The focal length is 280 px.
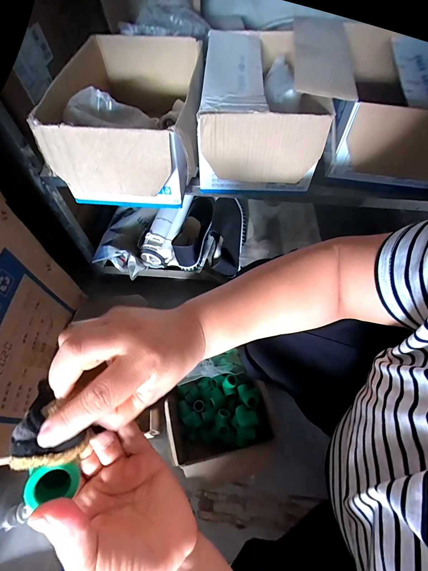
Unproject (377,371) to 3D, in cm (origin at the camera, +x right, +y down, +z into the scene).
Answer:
(16.1, 8.5, 27.7)

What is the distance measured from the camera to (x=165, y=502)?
21.5cm

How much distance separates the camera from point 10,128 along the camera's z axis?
1.608 feet

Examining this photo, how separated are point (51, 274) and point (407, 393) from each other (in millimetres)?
694

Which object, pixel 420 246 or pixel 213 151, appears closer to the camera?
pixel 420 246

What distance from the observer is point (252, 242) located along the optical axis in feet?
2.547

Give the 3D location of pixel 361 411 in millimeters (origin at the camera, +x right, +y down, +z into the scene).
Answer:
(149, 127, 284)

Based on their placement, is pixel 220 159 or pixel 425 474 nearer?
pixel 425 474

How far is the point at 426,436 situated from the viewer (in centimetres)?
20.6

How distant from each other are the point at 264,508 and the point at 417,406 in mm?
561

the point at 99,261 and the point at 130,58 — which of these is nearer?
the point at 130,58

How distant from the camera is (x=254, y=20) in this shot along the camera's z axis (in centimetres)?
83.0

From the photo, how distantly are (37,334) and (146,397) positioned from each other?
528mm

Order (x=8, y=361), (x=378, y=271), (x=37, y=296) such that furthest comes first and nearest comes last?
(x=37, y=296) > (x=8, y=361) > (x=378, y=271)

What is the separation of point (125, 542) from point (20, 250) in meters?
0.535

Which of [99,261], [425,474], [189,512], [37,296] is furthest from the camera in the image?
[99,261]

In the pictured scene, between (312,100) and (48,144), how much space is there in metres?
0.413

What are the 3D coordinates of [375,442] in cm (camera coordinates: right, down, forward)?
(14.3, 13.9, 24.8)

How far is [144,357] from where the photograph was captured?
0.618 ft

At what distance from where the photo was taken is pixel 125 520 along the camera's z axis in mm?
201

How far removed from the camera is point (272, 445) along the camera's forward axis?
0.551 metres

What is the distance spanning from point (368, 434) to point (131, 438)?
214 millimetres

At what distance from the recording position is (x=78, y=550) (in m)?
0.165
